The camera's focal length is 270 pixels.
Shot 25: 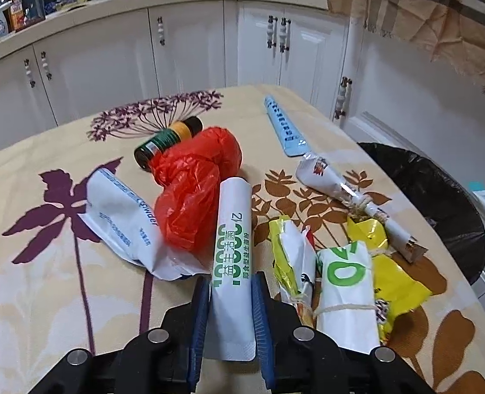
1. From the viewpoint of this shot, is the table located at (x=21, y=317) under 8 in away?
Yes
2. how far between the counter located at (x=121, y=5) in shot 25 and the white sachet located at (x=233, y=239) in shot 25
Roughly 38.2 in
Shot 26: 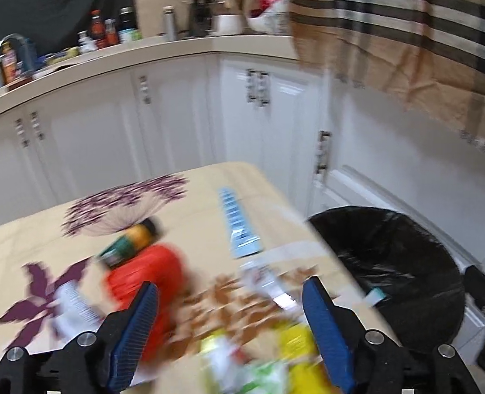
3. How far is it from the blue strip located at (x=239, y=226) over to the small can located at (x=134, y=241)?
Roughly 4.0 in
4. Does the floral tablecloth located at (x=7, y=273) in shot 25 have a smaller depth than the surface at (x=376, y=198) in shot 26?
Yes
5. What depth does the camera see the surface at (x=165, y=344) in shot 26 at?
Roughly 6.7 in
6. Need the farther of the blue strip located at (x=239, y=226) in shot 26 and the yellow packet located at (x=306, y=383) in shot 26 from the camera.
The blue strip
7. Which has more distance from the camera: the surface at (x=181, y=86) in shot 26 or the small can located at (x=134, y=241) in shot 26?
The surface at (x=181, y=86) in shot 26
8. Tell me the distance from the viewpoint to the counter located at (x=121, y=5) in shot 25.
Roughly 26.8 in
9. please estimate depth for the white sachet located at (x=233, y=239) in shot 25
Roughly 5.1 in
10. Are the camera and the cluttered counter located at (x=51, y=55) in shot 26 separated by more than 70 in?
No
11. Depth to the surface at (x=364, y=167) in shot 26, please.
Roughly 22.0 in
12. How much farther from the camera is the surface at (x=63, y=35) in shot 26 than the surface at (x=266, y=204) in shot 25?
33.1 in
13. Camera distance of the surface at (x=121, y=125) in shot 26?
Roughly 37.3 in
